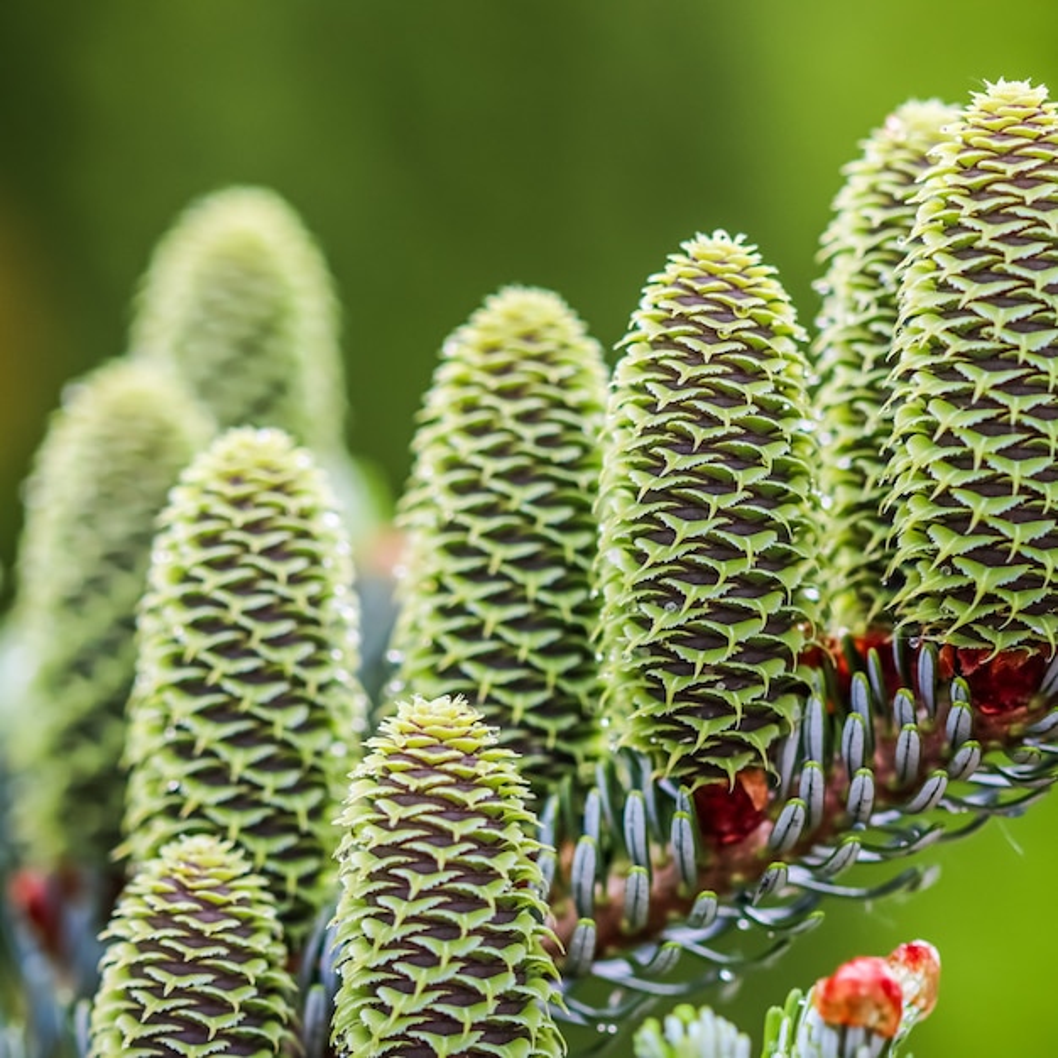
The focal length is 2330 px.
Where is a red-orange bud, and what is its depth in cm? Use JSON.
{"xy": [861, 996], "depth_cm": 22.0}
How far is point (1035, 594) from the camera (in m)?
0.227
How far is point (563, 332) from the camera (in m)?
0.264
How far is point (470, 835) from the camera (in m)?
0.219
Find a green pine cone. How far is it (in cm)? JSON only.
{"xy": [705, 516], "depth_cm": 23.3}
